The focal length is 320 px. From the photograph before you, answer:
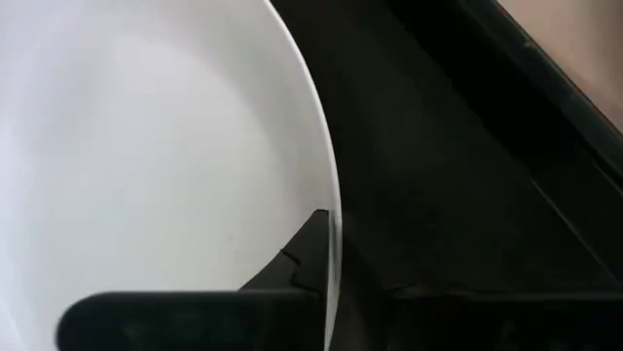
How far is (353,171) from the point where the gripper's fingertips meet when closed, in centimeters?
3.2

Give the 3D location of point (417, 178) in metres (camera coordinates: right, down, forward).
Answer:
(0.042, 0.002, 0.125)

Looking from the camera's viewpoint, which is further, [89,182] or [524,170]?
[89,182]

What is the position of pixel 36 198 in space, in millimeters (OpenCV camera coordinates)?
(-161, 14, 183)

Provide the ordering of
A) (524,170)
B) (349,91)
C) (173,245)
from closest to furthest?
(524,170) < (349,91) < (173,245)

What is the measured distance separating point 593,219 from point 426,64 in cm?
7.7

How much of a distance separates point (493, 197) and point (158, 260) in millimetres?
160

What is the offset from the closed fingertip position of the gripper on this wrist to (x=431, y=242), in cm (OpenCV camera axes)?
(3.6, 0.8, 1.4)

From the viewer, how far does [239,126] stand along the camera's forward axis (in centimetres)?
14.7

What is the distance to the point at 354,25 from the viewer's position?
134 millimetres

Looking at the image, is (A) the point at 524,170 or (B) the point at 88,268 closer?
(A) the point at 524,170

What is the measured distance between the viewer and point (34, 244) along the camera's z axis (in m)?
0.18

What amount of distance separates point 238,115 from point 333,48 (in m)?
0.05

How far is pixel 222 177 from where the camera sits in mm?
152

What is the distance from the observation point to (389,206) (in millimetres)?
128

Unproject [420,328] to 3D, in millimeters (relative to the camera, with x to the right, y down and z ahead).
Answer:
(18, 25, 51)

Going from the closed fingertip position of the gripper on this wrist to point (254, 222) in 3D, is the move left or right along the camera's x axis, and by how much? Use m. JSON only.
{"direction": "left", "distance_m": 0.036}

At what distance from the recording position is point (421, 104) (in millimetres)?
125

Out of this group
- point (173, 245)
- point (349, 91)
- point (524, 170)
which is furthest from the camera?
point (173, 245)

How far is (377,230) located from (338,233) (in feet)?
0.09

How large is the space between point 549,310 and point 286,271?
44 mm

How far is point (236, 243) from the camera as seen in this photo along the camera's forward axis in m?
0.15

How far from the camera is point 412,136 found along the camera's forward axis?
4.97 inches

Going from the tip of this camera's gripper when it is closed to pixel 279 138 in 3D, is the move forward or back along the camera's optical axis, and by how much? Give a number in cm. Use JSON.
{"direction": "forward", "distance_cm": 2.6}

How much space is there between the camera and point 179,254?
161mm

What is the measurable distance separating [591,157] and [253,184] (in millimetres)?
122
